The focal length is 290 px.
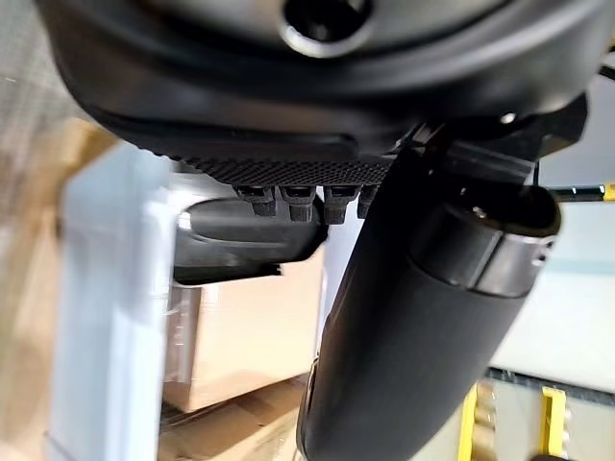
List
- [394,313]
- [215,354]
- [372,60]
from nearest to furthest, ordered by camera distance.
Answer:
1. [372,60]
2. [394,313]
3. [215,354]

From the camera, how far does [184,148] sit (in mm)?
65

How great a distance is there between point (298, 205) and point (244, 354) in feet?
1.137

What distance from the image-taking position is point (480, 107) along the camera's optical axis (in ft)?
0.170

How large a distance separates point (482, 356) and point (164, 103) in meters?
0.090

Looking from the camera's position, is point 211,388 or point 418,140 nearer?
point 418,140

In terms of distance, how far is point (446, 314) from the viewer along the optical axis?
0.217ft

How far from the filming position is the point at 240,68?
0.048 m

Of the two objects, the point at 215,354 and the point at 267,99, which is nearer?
the point at 267,99

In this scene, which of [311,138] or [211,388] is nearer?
[311,138]

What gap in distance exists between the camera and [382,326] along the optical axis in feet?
0.242

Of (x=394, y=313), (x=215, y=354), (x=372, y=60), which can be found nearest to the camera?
(x=372, y=60)

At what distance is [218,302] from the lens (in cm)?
39.7

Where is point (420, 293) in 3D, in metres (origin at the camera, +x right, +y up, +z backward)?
(0.023, -0.012, -0.066)

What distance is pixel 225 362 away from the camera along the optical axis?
40.5 centimetres

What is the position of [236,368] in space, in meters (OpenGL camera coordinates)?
(-0.121, -0.181, -0.416)

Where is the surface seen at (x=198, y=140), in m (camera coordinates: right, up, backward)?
(-0.026, 0.022, -0.062)

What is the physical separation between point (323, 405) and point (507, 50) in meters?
0.099

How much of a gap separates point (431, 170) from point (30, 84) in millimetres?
743

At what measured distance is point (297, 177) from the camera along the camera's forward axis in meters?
0.090

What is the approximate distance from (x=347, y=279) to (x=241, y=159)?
1.67 inches

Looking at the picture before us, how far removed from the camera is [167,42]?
0.146ft
